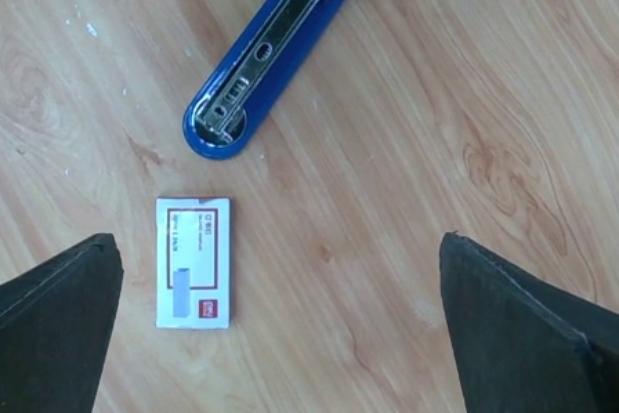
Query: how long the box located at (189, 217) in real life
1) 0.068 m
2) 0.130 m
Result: 1
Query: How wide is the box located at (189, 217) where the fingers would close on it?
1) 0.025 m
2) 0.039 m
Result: 2
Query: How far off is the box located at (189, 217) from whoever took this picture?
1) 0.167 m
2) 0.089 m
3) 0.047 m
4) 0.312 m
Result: 4
